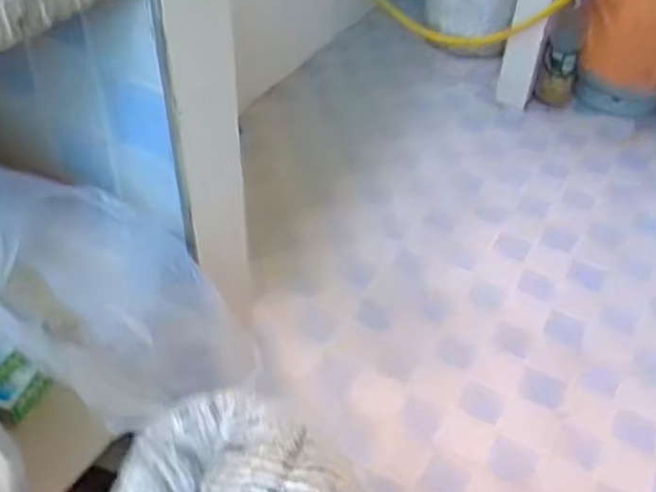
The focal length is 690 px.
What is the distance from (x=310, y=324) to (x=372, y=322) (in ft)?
0.36

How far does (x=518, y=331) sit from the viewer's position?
3.723ft

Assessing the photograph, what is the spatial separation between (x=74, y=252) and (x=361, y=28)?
1.37 meters

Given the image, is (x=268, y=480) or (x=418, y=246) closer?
(x=268, y=480)

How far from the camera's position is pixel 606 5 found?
146.7cm

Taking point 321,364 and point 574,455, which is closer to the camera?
point 574,455

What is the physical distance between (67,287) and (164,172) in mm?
125

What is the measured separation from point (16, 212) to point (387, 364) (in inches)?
27.15

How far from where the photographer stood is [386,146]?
1.56m

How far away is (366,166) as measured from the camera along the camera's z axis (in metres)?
1.55

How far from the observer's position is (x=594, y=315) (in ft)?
3.88

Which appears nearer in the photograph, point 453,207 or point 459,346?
point 459,346

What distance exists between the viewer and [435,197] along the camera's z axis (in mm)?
1495

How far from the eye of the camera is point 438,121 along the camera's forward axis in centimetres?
155.2

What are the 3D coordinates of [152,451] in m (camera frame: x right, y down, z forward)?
(-0.089, 0.105, 0.350)

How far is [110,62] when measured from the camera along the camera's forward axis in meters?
0.55

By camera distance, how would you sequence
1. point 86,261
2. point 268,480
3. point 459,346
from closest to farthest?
point 268,480 → point 86,261 → point 459,346

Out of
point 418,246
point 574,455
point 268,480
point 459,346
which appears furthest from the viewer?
point 418,246

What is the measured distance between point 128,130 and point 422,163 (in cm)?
103.5

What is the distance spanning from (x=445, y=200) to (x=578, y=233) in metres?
0.29

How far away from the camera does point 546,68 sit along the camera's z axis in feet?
5.11

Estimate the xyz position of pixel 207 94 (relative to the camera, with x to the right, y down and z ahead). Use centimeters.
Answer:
(-10.2, -12.8, 59.0)

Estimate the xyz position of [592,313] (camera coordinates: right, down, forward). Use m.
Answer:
(0.462, 0.119, 1.185)
